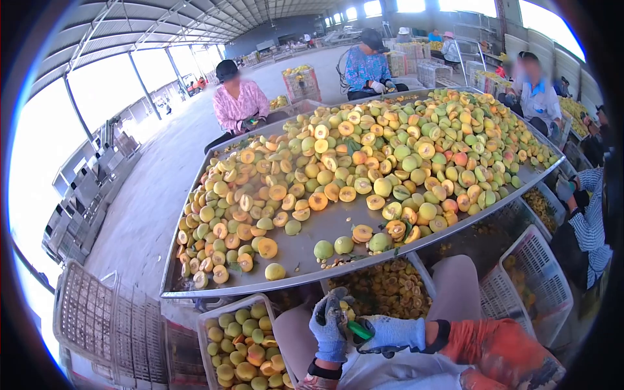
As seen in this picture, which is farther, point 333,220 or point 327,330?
point 333,220

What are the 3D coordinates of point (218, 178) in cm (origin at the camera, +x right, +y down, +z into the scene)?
(-40.7, -9.2, 77.3)

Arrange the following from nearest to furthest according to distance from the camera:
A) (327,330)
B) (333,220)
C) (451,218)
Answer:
(327,330) < (451,218) < (333,220)

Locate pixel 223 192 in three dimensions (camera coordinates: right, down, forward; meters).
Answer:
(-0.375, -0.030, 0.766)

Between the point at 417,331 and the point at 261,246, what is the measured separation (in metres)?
0.514

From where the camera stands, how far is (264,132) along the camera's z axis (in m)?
1.322

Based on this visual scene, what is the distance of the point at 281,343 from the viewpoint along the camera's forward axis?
43.0cm

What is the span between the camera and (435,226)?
52.4cm

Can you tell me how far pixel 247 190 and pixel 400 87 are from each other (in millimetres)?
1561

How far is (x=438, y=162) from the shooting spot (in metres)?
0.661

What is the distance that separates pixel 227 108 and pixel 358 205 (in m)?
1.306

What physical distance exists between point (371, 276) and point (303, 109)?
1718 mm

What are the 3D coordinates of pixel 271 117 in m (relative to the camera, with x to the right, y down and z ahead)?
(-0.325, -0.624, 1.403)

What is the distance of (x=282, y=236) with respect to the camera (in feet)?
2.274

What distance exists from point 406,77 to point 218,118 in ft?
6.561

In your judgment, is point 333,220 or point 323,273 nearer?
point 323,273

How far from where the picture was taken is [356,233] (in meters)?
0.581

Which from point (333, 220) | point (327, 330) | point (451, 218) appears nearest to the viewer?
point (327, 330)

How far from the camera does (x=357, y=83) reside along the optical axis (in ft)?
4.812

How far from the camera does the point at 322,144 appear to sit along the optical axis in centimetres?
80.9

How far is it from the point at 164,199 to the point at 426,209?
2661 millimetres

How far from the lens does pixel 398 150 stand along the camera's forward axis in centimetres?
74.8
